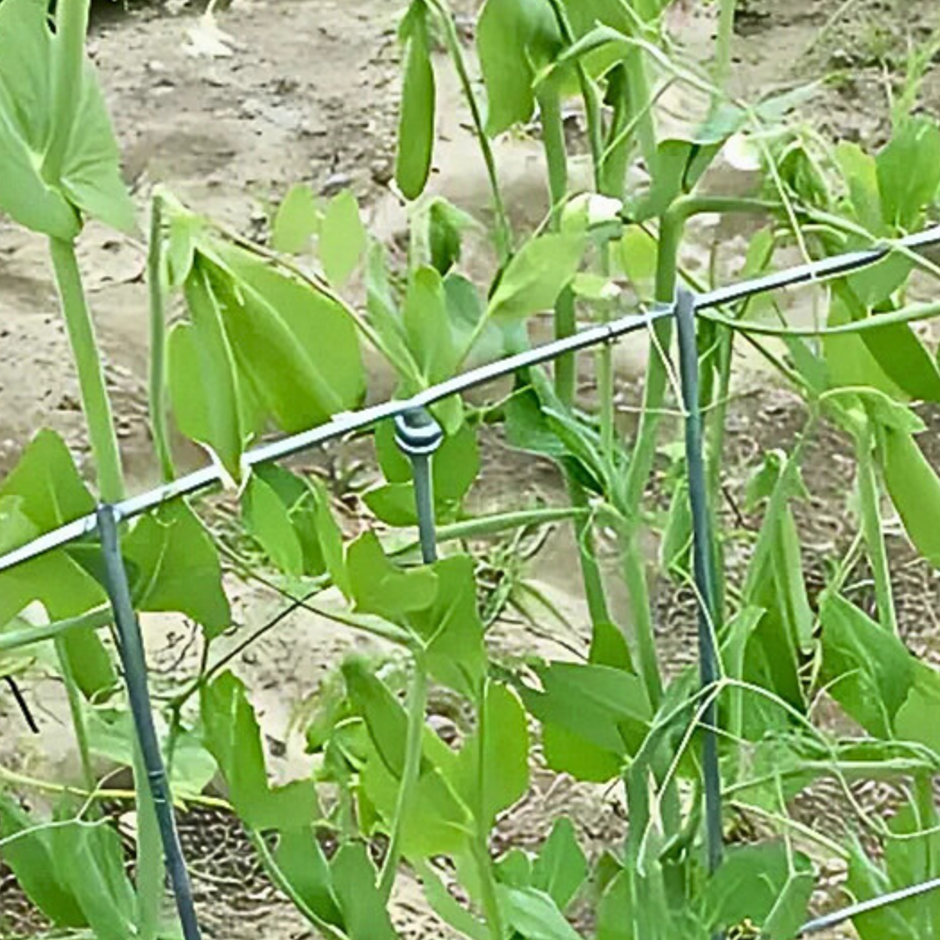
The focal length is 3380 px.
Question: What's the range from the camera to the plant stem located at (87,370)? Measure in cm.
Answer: 104.6 cm

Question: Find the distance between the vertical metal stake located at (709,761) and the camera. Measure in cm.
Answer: 120.2 cm

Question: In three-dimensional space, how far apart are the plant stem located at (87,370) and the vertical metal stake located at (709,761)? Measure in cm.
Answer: 27.7 cm

